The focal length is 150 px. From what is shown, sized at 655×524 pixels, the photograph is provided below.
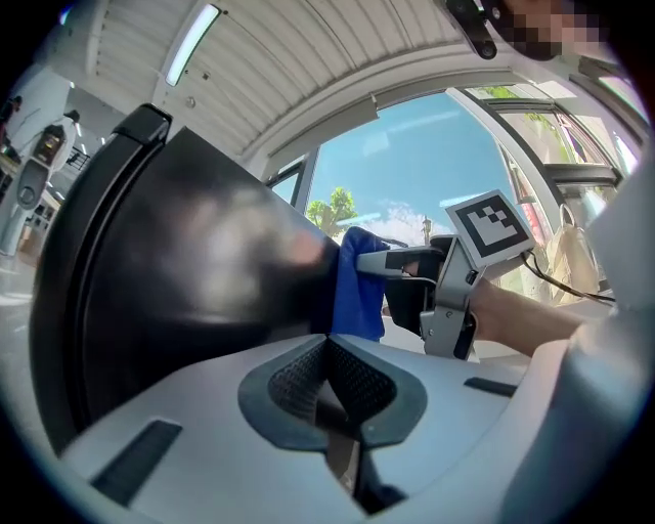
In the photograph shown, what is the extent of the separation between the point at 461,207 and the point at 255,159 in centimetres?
276.6

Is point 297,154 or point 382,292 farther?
point 297,154

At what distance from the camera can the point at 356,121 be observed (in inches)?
47.60

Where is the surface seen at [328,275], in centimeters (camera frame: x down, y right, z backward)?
(2.0, 0.2, -18.2)

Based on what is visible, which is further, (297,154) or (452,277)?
(297,154)

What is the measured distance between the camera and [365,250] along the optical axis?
0.213 metres

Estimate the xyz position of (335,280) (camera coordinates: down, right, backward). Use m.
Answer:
(0.028, 0.011, -0.193)

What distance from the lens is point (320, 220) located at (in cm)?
132.9

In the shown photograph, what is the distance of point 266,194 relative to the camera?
4.66 inches

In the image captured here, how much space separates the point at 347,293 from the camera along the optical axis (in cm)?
19.3

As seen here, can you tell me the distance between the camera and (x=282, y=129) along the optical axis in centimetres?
182.5

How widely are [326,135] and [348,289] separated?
1.849 meters

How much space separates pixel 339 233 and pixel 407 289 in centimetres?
107.7

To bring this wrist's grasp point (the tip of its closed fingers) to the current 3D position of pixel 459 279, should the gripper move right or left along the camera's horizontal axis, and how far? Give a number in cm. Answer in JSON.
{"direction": "right", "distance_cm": 10.0}

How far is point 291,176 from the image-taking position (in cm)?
180.0

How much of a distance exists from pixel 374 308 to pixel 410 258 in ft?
0.284

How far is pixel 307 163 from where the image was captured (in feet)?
4.873

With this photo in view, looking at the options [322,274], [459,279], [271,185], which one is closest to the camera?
[459,279]

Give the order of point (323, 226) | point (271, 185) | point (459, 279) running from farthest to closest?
point (271, 185)
point (323, 226)
point (459, 279)

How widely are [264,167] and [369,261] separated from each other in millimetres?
2696

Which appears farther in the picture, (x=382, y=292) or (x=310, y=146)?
(x=310, y=146)

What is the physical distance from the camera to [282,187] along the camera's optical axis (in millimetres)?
1857

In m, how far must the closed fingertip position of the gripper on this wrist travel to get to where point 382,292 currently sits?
0.119

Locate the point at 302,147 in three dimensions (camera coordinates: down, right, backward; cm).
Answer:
(-137.6, -29.9, -165.3)

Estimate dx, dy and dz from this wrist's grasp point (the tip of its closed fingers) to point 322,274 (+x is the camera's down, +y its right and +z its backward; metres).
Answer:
(-0.035, -0.012, -0.064)

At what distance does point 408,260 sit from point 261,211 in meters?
0.153
